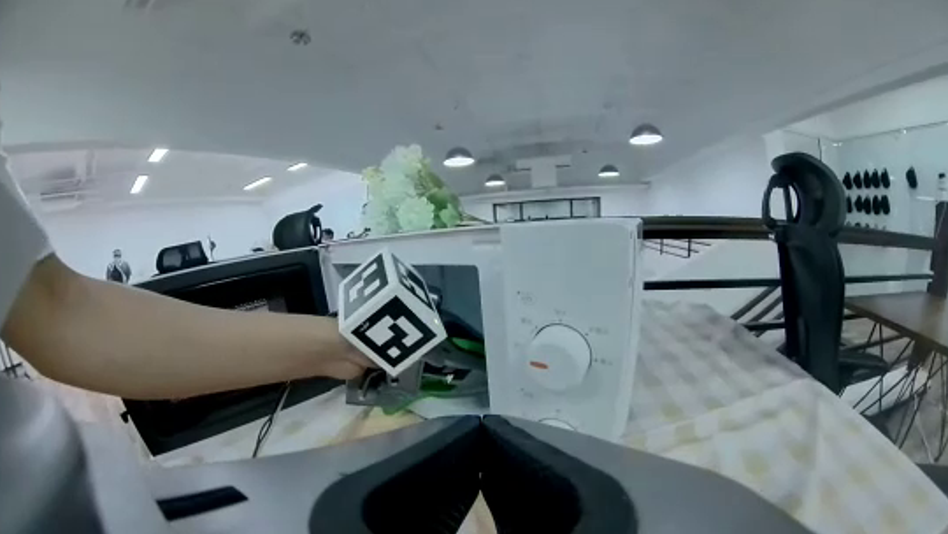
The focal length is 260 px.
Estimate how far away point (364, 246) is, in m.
0.323
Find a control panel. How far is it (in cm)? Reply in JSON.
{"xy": [560, 352], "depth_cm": 15.2}
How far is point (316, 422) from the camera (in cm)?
34.8
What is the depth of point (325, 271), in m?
0.399
